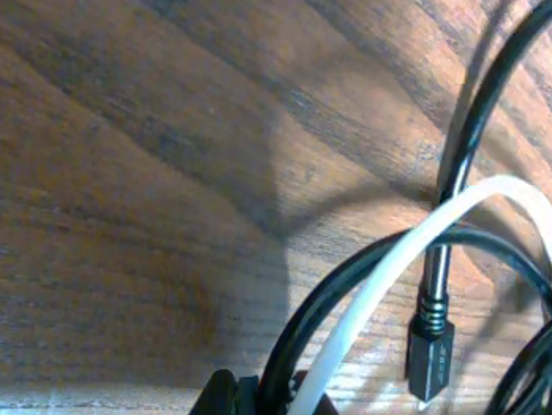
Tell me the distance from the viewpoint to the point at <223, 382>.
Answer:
About 8.5 centimeters
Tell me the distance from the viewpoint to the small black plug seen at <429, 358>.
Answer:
About 12.8 centimeters
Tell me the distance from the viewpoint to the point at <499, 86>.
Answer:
About 11.1 centimeters
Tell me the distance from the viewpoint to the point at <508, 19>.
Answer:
About 10.7 centimeters
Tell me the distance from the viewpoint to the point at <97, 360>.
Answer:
About 8.3 centimeters
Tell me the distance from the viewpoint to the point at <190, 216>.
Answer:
About 8.2 centimeters
